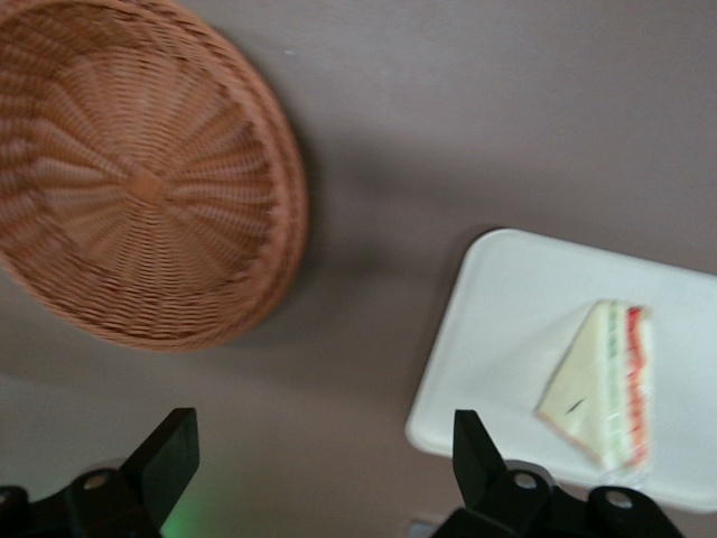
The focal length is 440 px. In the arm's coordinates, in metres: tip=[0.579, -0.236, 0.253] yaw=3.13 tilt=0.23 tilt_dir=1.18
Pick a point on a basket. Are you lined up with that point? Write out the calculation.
Basket: at (134, 168)
Going straight down, the gripper lands at: (370, 228)
Error right in the picture ≈ -0.207 m
Error up in the picture ≈ 0.057 m
Picture right, in the arm's axes = (cos(yaw), sin(yaw)) = (cos(3.13), sin(3.13)) = (-1.000, 0.012)
Picture up, in the arm's axes = (-sin(yaw), cos(yaw)) = (-0.012, -1.000)
Move = error right × picture right + error up × picture up = -0.207 × (-1.000, 0.012) + 0.057 × (-0.012, -1.000) = (0.206, -0.059) m
Goal = tip + move = (0.579, -0.236) + (0.206, -0.059) = (0.785, -0.295) m
Length of the move = √(0.206² + (-0.059)²) = 0.214 m
Lined up (within 0.02 m)? 0.214 ≥ 0.02, so no
